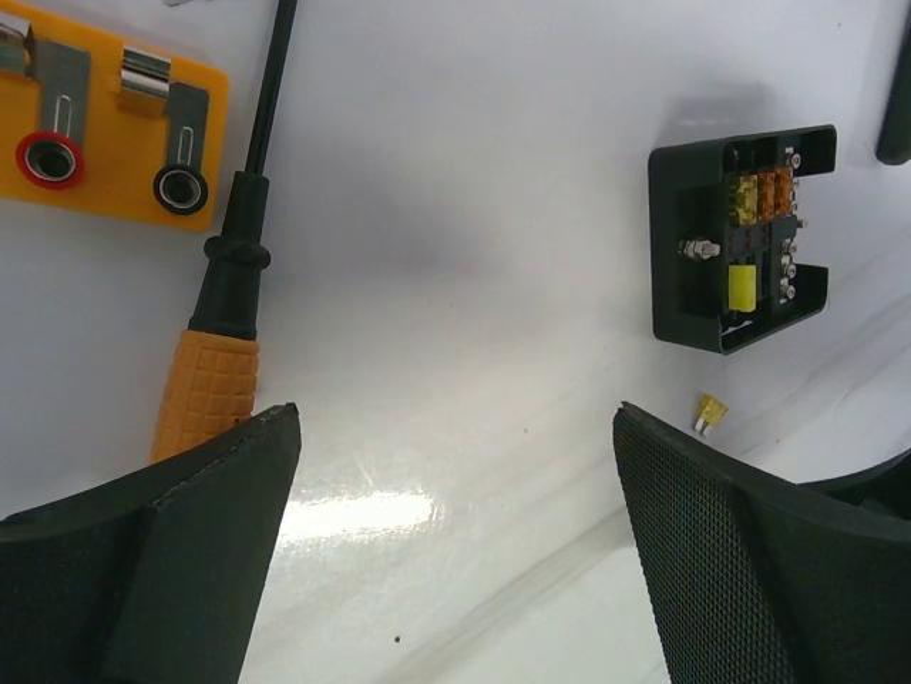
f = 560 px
If the orange-handled screwdriver seen at (209, 391) had been mistakenly moved to exactly where the small yellow fuse seen at (709, 413) is, which way would it need to go back in the image, right or left? -> Left.
Were the small yellow fuse seen at (709, 413) and the orange-handled screwdriver seen at (209, 391) swapped, would the camera then see the orange-handled screwdriver seen at (209, 391) to the right or left of the small yellow fuse seen at (709, 413)? -> Right.
If the small yellow fuse seen at (709, 413) were moved to exactly where the orange-handled screwdriver seen at (209, 391) is, would it look bigger in the photo? -> Yes.
When painting this scene from back to front, would the orange-handled screwdriver seen at (209, 391) be painted after the small yellow fuse seen at (709, 413)? -> Yes.
